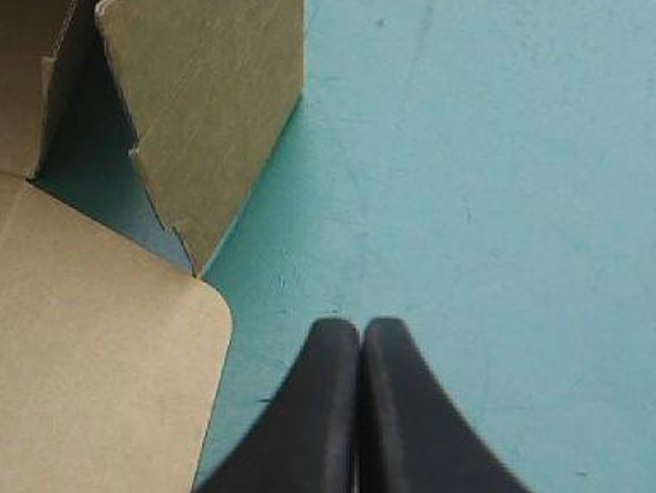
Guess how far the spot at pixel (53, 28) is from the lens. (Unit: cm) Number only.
38.0

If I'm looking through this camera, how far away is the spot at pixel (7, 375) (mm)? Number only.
329

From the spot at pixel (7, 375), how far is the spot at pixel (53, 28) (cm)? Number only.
15.5

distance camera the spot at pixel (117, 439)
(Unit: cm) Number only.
32.3

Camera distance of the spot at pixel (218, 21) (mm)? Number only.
252

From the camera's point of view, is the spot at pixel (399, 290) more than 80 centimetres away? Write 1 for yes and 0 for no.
0

